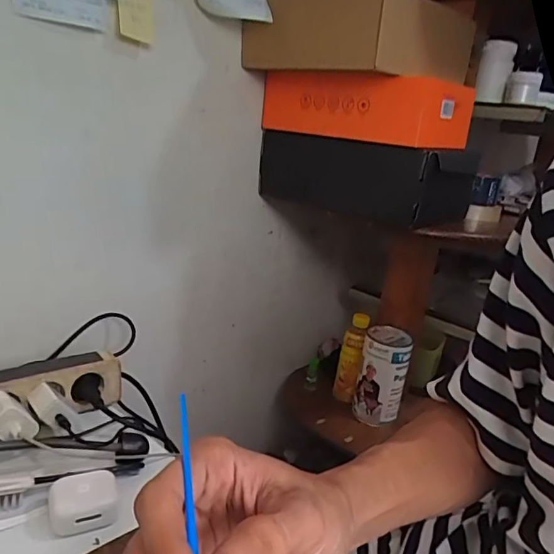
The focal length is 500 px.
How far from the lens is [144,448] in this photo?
1.655 feet

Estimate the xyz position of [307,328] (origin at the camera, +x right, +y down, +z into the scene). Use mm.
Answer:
(68, 116, 1122)

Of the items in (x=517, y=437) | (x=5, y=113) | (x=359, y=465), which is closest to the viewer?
(x=359, y=465)

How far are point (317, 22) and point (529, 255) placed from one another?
2.146ft

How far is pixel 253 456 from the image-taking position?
250mm

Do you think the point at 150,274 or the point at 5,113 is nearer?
the point at 5,113

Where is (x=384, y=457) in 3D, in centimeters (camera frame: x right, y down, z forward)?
(7.0, 11.7, 32.4)

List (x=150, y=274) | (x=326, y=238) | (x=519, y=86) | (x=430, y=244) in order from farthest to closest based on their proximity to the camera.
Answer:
(x=326, y=238) > (x=430, y=244) > (x=519, y=86) > (x=150, y=274)

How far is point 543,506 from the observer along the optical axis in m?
0.324

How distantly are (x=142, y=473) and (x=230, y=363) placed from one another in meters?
0.482

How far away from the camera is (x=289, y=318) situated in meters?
1.073

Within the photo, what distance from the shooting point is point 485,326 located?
35.5 centimetres

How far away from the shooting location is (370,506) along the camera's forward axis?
0.956ft

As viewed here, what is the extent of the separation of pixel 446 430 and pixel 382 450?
0.071 m

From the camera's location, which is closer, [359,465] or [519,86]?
[359,465]

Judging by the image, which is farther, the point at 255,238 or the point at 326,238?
the point at 326,238

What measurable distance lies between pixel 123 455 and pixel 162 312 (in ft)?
1.135

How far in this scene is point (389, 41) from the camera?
2.100ft

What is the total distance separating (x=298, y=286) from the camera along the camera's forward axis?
1.057 metres

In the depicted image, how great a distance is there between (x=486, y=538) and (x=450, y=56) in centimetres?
66.5

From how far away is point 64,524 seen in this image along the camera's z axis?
409 mm

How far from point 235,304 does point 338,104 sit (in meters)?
0.402

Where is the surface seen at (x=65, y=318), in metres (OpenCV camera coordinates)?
(-0.290, 0.056, 0.685)
